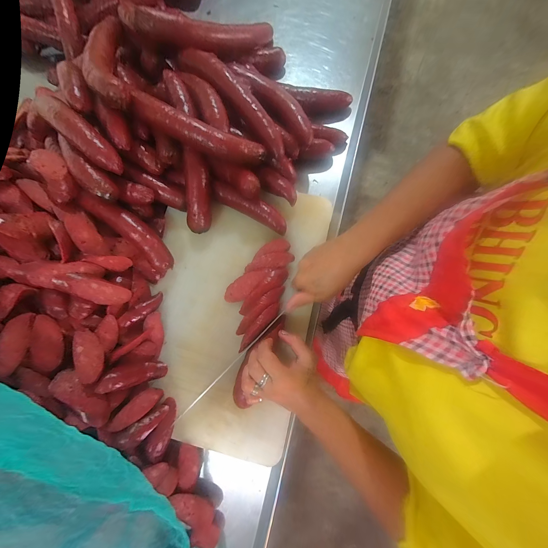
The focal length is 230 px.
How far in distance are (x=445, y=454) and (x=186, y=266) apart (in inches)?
15.21

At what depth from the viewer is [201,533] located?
0.334 meters

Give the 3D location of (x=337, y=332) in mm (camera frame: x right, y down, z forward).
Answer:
(130, 122, 477)

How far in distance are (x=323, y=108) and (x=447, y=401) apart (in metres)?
0.520

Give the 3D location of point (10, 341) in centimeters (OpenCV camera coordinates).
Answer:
(-33.2, 8.5, 29.1)

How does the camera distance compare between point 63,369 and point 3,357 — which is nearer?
point 3,357

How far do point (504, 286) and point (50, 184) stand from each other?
53.0 centimetres

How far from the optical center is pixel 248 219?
398 millimetres

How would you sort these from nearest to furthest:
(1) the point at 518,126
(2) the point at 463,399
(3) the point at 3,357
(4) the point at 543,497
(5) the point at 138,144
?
(4) the point at 543,497 → (2) the point at 463,399 → (1) the point at 518,126 → (3) the point at 3,357 → (5) the point at 138,144

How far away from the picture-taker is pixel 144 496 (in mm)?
289

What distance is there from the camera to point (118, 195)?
35.0cm

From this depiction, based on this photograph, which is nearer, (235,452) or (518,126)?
(518,126)

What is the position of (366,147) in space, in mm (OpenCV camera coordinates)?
(575, -790, 1440)

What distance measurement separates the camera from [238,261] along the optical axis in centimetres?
39.4

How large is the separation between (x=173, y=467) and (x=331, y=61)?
814 millimetres

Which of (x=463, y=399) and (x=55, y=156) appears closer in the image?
(x=463, y=399)

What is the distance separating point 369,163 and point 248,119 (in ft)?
4.234

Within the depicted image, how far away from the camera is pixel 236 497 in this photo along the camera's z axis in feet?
1.161

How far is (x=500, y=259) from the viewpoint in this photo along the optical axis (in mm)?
167

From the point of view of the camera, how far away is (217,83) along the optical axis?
1.233ft

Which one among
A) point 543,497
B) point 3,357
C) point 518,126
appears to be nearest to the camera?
point 543,497

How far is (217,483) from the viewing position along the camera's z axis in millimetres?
359

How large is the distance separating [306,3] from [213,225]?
58.7 centimetres
